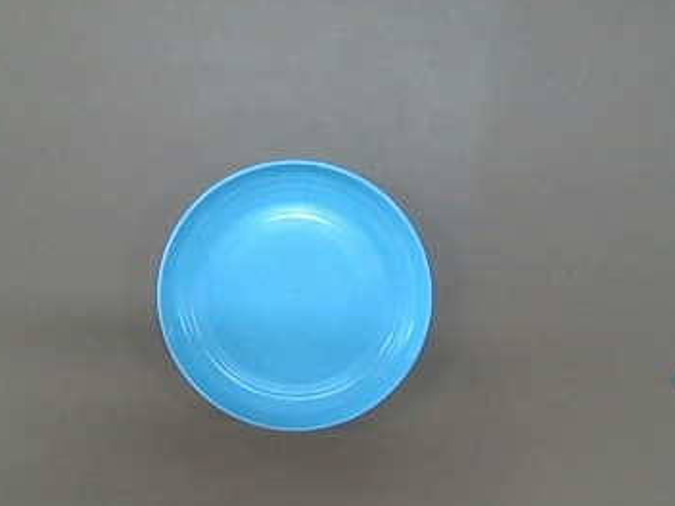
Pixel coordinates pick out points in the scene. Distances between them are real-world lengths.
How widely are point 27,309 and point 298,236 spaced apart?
0.696 feet

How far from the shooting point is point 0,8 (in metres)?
0.525

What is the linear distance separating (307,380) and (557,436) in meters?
0.197

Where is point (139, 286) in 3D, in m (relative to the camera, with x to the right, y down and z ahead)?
(-0.149, 0.025, 0.551)

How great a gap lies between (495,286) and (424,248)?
61 mm

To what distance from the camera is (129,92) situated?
21.08 inches

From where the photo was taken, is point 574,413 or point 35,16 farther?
point 574,413

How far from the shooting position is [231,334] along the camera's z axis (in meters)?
0.550

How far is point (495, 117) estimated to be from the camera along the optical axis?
1.806 ft

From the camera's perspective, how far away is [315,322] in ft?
1.815

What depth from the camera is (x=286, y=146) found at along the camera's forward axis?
546 millimetres

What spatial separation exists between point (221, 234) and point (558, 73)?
272mm

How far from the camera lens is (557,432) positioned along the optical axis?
577 millimetres

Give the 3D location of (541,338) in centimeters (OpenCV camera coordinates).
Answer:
(15.3, 6.4, 56.9)

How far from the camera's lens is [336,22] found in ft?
1.764

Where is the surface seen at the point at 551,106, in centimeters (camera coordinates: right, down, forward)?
(15.5, -10.7, 55.2)

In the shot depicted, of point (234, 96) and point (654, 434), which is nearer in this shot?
point (234, 96)

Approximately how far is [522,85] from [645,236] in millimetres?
145

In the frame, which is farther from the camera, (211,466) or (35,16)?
(211,466)

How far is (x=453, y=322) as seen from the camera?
56.5cm

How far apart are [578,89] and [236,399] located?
0.336 m
